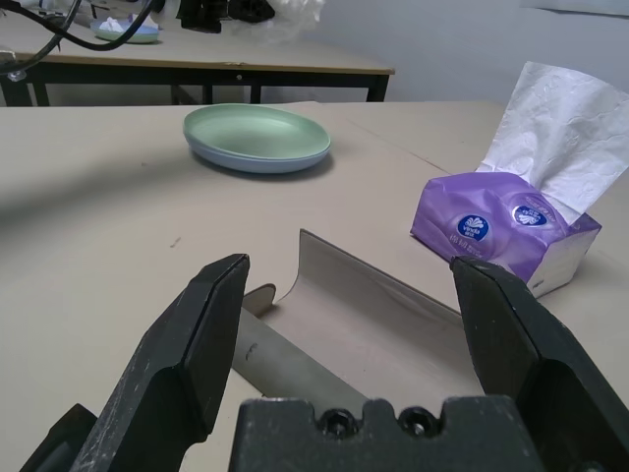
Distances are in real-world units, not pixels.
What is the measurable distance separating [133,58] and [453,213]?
36.22 inches

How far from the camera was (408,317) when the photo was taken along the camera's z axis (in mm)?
239

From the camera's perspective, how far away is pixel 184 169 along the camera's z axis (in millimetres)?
441

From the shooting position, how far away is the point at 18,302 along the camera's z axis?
23.7cm

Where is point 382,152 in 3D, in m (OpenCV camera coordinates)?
(0.110, -0.122, 0.590)

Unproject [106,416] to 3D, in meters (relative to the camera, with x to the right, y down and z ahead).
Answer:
(-0.036, 0.032, 0.067)

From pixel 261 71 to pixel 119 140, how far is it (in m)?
0.766

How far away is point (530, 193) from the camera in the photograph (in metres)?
0.314

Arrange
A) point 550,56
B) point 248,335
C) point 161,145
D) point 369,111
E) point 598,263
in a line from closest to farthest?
point 248,335
point 598,263
point 161,145
point 369,111
point 550,56

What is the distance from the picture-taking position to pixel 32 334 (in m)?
0.218

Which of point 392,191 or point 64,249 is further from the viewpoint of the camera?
point 392,191

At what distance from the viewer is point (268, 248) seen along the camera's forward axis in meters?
0.331

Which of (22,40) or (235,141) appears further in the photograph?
(22,40)

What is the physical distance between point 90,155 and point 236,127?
0.651 ft

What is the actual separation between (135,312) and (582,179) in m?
0.348

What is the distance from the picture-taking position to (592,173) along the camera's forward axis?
30.6cm

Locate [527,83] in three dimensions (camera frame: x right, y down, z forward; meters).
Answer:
(0.183, -0.127, 0.325)

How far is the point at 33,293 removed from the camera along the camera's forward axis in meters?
0.245

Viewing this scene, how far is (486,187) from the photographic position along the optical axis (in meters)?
0.327

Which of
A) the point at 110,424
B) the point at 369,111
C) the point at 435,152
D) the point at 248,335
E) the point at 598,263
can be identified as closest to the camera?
the point at 110,424

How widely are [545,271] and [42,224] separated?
402 mm

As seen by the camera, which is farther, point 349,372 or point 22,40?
point 22,40

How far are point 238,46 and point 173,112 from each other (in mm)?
823
